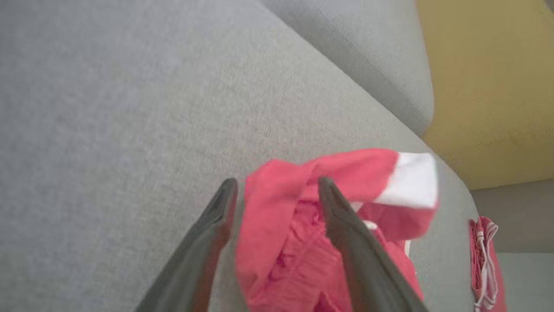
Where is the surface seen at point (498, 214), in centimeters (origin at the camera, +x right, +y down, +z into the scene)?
(75.9, 16.7, 68.9)

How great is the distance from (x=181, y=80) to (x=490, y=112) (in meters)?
0.78

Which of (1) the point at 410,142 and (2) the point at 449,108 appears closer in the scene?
(1) the point at 410,142

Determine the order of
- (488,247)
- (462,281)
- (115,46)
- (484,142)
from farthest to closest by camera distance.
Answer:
1. (484,142)
2. (488,247)
3. (462,281)
4. (115,46)

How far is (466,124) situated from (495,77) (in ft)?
0.51

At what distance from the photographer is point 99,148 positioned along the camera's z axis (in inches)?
4.60

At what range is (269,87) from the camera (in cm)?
20.3

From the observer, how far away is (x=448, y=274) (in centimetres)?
30.8

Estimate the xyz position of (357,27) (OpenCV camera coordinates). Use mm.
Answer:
(175, -301, 450)

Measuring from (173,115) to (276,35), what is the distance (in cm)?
16.6

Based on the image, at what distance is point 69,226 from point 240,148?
0.356 ft

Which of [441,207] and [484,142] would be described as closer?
[441,207]

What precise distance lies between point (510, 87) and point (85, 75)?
0.87 metres

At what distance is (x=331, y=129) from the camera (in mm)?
237

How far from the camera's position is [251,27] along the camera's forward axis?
0.22 m

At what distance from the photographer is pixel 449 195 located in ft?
1.32

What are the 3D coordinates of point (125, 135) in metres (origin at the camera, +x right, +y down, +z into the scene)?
(-0.091, -0.018, 0.125)

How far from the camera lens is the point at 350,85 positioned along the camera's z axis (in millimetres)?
302

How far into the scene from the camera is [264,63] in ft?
0.69

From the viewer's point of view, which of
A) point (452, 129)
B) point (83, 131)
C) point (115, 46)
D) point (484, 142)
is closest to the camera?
point (83, 131)

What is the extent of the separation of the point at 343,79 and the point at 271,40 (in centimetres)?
12.1

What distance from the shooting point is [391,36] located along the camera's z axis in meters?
0.52

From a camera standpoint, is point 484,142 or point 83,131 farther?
point 484,142
